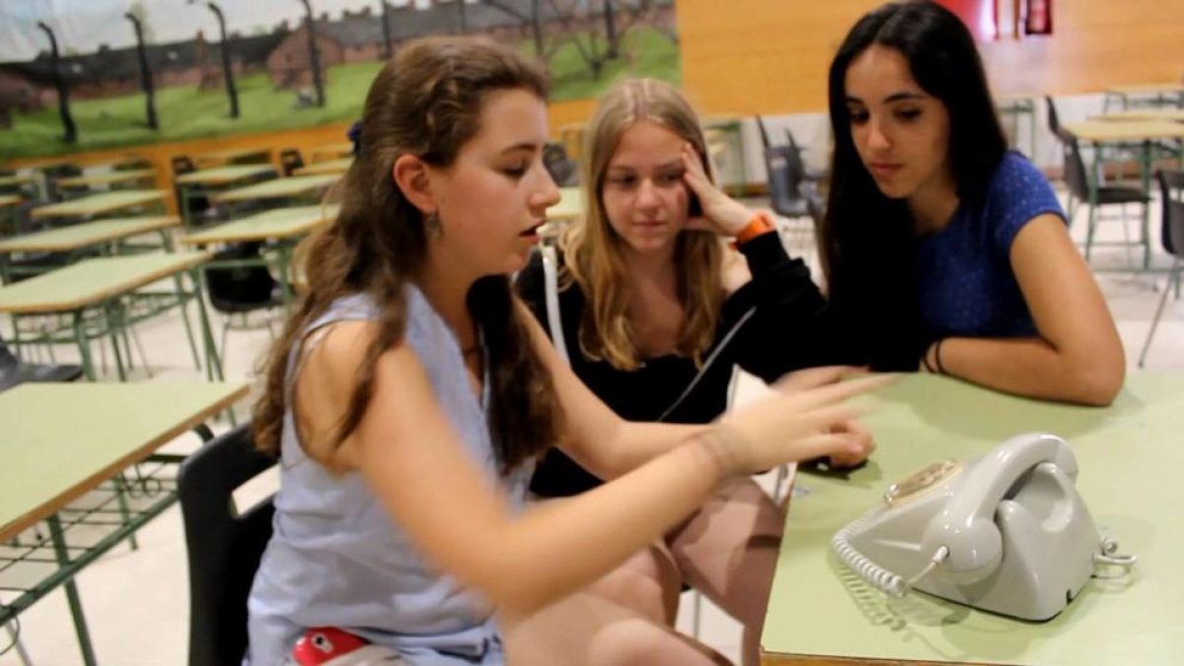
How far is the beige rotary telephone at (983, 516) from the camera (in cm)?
89.4
